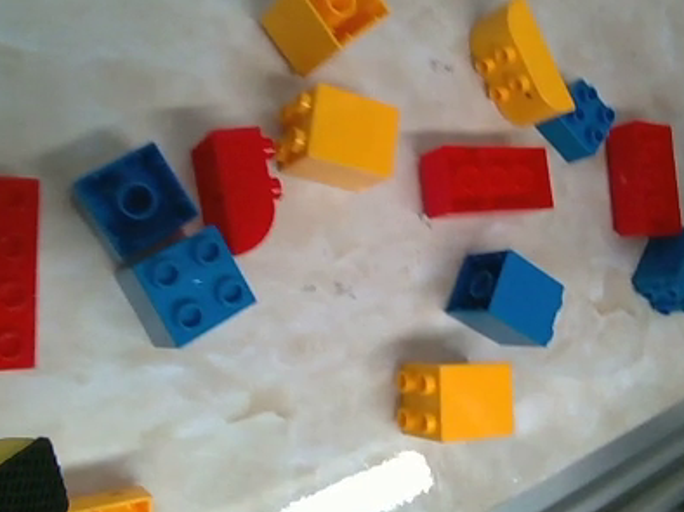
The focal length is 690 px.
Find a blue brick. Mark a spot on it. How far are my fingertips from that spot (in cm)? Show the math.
Where the fingertips would meet: at (395, 477), depth ≈ 9.4 cm
Blue brick: at (506, 295), depth ≈ 30.5 cm
Ahead = object depth − fingertip depth = 30.5 − 9.4 = 21.1 cm
Right of the fingertips ≈ 5.1 cm
Down from the fingertips ≈ -0.4 cm
Distance = √(ahead² + right² + down²) = √(21.1² + 5.1² + (-0.4)²) = 21.7 cm
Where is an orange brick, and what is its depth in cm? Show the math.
Pixel: (455, 401)
Edges: (396, 402), (513, 402)
Size in pixels = 513 − 396 = 117 px
True size ≈ 5.1 cm
Distance = focal length × true size / size in pixels = 690 × 5.1 / 117 = 30.1 cm
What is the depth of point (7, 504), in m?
0.082
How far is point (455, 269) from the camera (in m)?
0.333
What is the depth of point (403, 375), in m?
0.303
